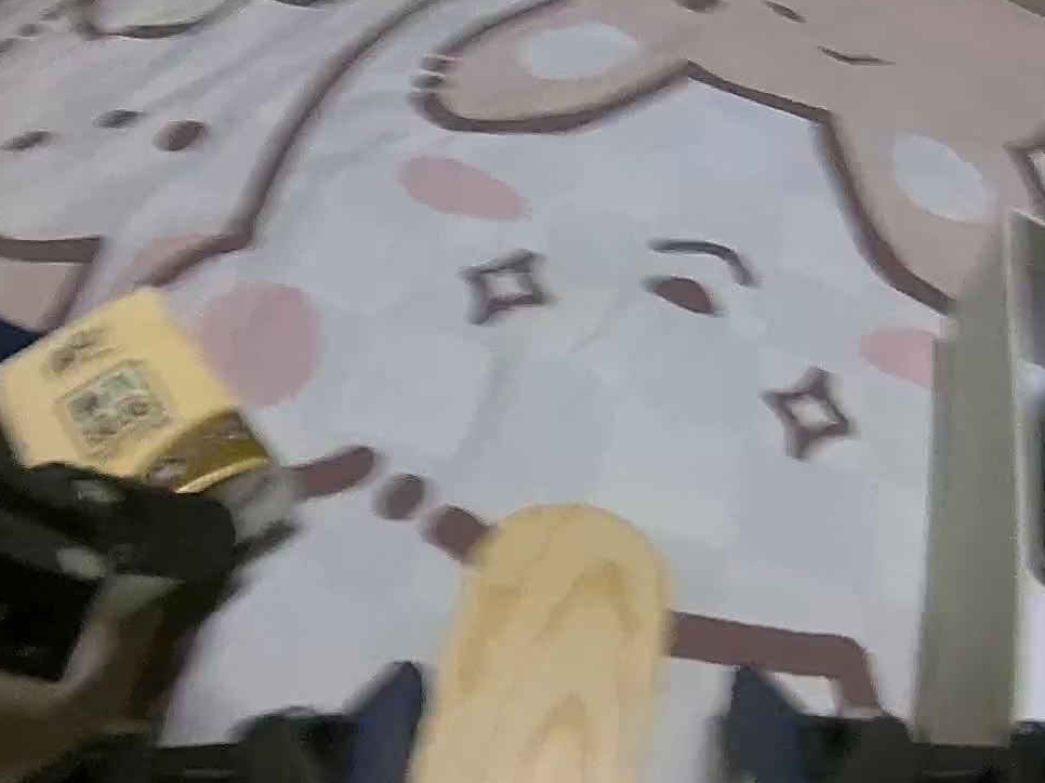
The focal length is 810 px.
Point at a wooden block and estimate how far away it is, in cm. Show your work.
Pixel: (533, 738)
Edge pixels: (436, 682), (649, 724)
Span in the image = √((649 − 436)² + (724 − 682)²) = 217 px
Real span ≈ 3.8 cm
Distance = focal length × real span / span in the image = 810 × 3.8 / 217 = 14.2 cm
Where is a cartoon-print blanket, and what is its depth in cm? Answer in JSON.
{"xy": [521, 190], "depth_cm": 26.8}
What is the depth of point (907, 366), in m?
0.241
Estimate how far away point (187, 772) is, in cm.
7.8
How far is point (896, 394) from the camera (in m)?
0.235
